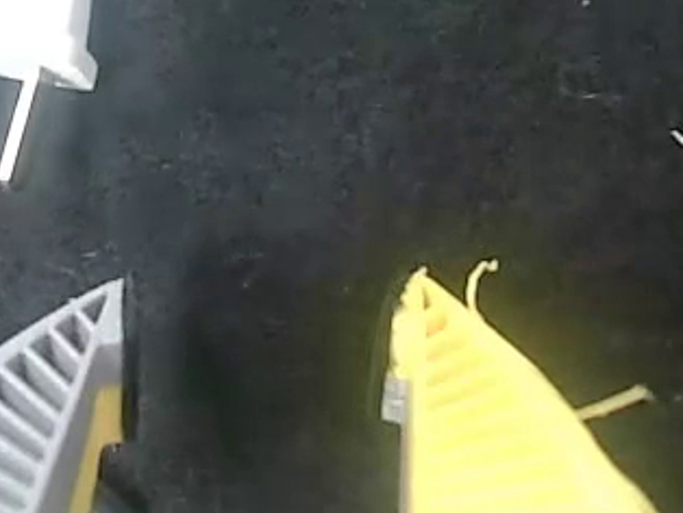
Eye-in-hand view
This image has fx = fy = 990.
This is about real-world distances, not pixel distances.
| Euclidean distance the spot at pixel (281, 338) to the spot at pixel (216, 211) | 2 centimeters |
| depth reading for the spot at pixel (429, 142) | 13 centimeters |
| line length the spot at pixel (40, 479) to the spot at pixel (79, 457) | 1 centimeter |
